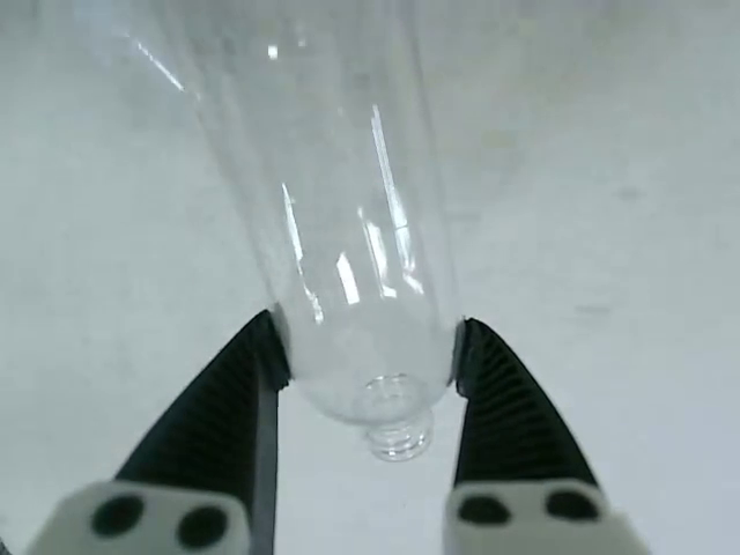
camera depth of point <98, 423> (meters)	0.243
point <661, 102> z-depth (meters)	0.170
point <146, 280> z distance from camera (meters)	0.209
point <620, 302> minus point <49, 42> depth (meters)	0.029
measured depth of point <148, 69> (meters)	0.175
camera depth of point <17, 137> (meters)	0.186
